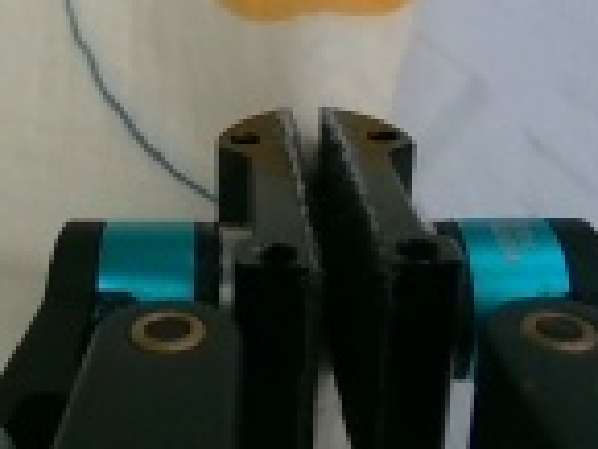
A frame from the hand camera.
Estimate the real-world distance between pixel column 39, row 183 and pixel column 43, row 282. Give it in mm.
In the real scene, pixel column 39, row 183 and pixel column 43, row 282 are separated by 12 millimetres, point to point.
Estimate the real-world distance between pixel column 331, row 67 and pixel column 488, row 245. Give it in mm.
In the real scene, pixel column 331, row 67 and pixel column 488, row 245 are separated by 36 millimetres, point to point.
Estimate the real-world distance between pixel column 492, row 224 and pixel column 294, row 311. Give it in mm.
In the real scene, pixel column 492, row 224 and pixel column 294, row 311 are separated by 20 millimetres, point to point.
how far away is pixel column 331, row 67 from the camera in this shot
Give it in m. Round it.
The camera is separated from pixel column 331, row 67 by 0.11 metres.
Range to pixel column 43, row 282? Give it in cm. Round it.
In this image, the depth of pixel column 43, row 282 is roughly 10 centimetres.
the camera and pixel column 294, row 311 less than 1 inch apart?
No.
